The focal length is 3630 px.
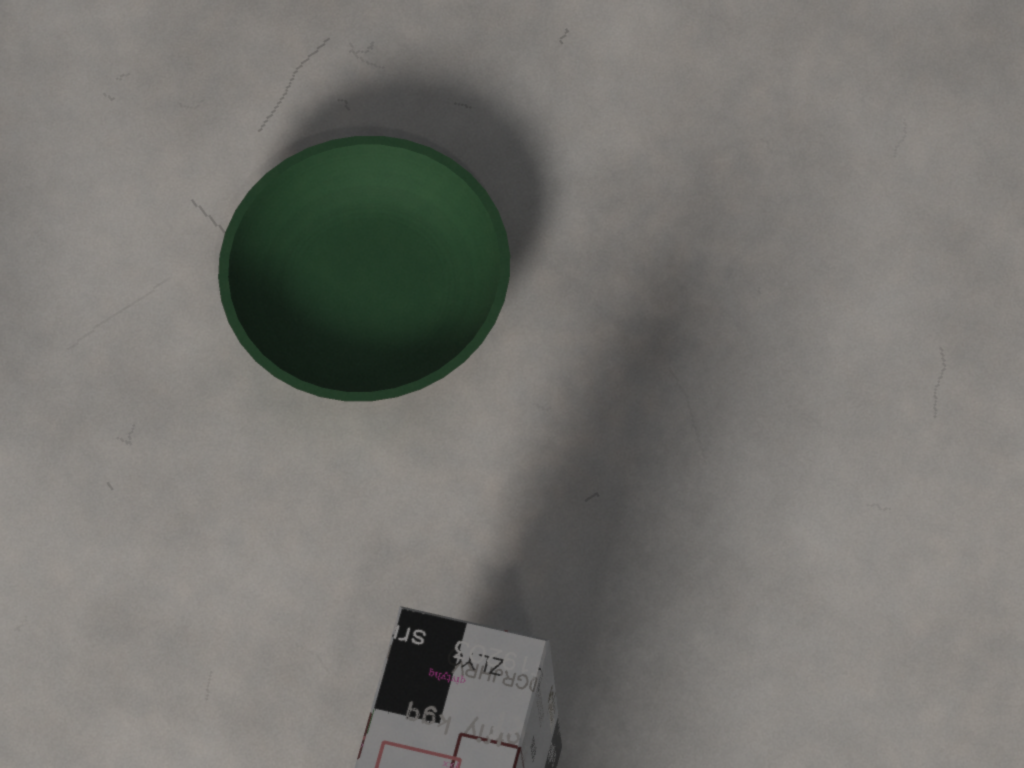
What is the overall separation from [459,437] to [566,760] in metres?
0.104

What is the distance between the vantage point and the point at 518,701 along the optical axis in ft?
3.051

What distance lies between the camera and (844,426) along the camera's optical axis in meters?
1.058

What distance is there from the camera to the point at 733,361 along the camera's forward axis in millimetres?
1068

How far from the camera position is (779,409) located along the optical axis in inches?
41.78

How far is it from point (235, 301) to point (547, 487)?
0.107 metres

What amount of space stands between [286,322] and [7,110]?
0.116 metres

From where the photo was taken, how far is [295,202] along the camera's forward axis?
108.4 centimetres

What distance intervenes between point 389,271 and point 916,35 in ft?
0.583

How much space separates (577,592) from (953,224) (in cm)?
16.1

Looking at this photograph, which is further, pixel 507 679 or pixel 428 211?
pixel 428 211

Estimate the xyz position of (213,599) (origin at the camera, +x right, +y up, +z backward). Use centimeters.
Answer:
(-8.6, -6.2, -104.7)

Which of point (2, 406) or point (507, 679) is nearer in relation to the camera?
point (507, 679)

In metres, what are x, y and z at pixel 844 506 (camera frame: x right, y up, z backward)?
(0.096, -0.035, -1.049)

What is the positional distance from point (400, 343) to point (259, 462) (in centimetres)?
5.5

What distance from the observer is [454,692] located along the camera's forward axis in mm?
932

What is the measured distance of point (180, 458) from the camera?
41.90 inches

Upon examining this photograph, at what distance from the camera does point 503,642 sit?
0.936 meters

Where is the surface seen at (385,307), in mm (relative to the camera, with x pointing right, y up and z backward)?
(-38, 23, -1076)

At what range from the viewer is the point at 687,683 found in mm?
1030

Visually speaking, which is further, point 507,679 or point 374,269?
point 374,269
